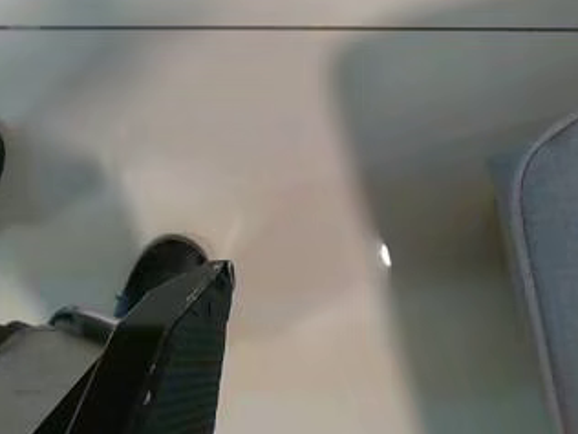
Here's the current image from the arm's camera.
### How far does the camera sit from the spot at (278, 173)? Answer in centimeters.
Approximately 65.4 cm.

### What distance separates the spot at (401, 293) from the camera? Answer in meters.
Depth: 0.670 m.

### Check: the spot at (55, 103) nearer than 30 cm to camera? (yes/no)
No.

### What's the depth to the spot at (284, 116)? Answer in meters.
Depth: 0.645 m.

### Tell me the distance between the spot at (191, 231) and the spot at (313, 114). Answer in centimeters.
Around 14.7 cm, point to point.

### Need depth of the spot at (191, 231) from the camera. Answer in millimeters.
660 mm, roughly.

